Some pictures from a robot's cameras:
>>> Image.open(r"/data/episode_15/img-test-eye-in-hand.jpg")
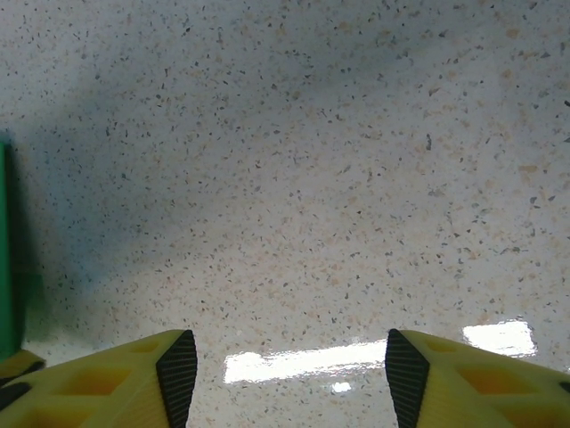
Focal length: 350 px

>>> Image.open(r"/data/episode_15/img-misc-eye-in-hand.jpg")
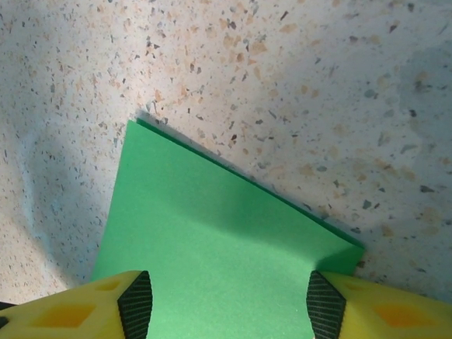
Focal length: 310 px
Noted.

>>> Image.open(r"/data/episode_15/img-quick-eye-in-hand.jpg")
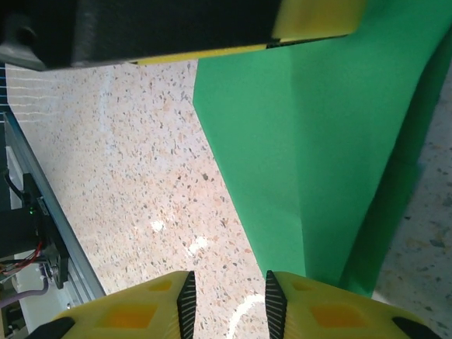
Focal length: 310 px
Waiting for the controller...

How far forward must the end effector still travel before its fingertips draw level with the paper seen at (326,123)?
About 2.6cm.

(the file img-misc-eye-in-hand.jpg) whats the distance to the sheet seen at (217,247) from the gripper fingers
About 2.0cm.

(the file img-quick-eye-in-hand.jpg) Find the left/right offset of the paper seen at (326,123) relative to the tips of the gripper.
Right: 3.1cm.

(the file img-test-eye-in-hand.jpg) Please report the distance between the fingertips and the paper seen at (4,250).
About 28.1cm.

